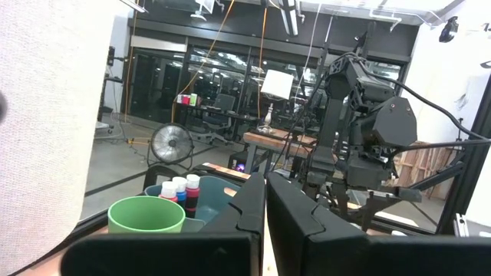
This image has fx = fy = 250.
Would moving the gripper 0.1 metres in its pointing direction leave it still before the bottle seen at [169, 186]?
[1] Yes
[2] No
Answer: [1] Yes
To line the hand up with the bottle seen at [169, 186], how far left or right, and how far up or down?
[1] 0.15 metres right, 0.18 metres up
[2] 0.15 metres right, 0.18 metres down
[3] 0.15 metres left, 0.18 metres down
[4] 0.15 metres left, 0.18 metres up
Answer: [3] 0.15 metres left, 0.18 metres down
